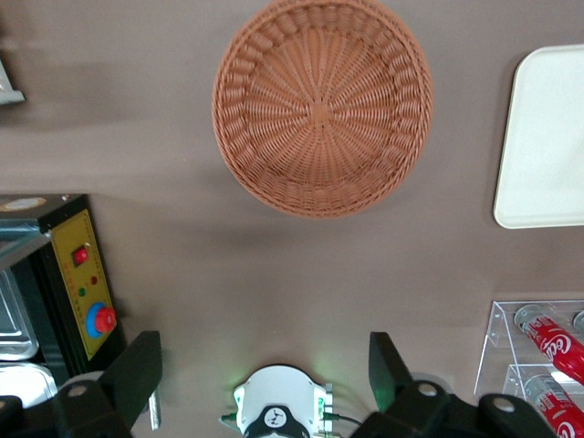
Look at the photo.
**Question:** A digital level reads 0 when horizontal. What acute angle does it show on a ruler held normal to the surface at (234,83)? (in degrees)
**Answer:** 31°

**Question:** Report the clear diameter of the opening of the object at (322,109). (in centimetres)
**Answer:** 28cm

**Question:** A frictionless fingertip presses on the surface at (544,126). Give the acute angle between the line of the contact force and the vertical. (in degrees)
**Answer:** 0°

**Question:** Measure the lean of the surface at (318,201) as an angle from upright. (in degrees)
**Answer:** 35°

